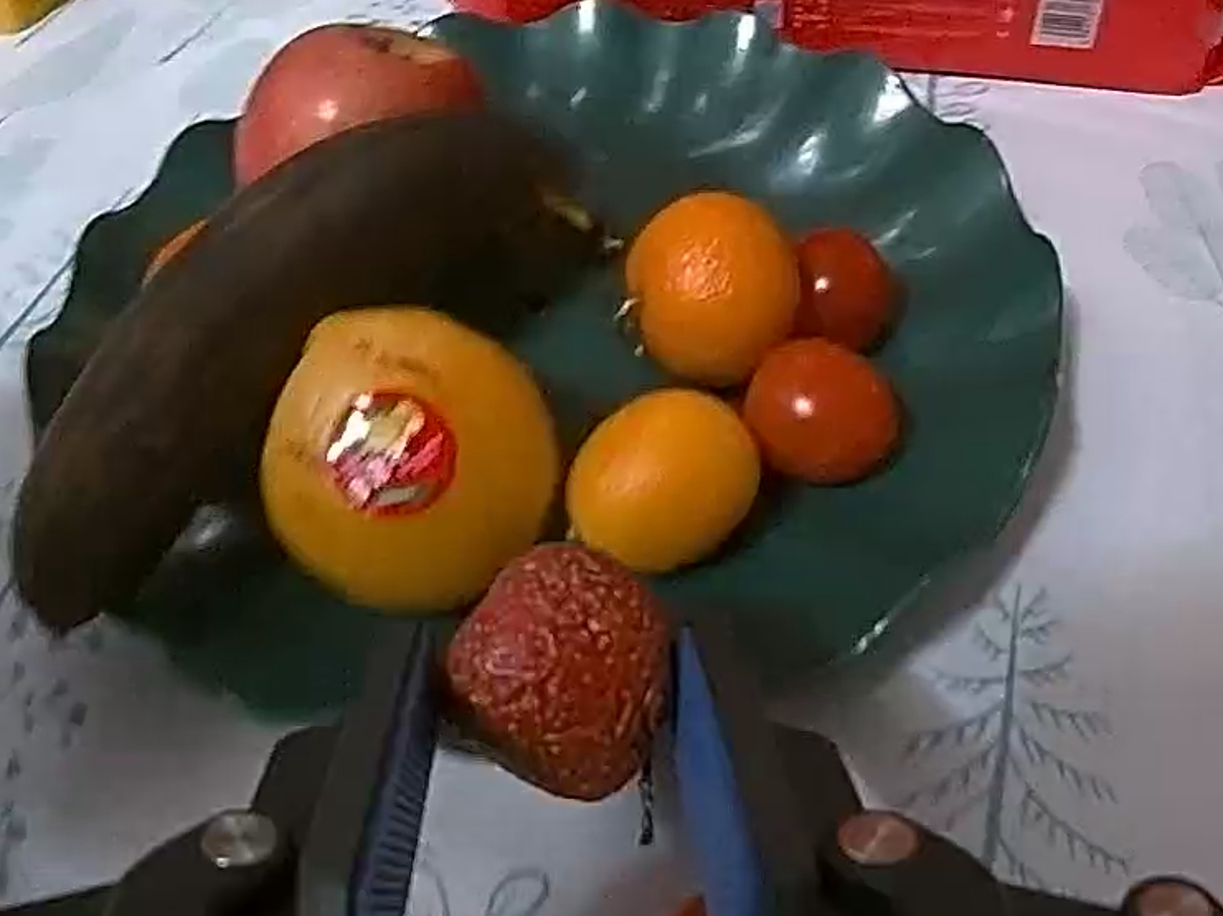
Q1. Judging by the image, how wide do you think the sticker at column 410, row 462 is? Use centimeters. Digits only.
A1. 2.1

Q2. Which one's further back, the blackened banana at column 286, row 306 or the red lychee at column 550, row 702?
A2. blackened banana

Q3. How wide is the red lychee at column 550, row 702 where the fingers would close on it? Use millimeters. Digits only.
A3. 26

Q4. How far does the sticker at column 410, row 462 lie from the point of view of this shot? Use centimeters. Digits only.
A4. 15.8

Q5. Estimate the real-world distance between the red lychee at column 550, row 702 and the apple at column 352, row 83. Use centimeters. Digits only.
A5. 16.4

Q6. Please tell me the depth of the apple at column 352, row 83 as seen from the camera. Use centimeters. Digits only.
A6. 22.6

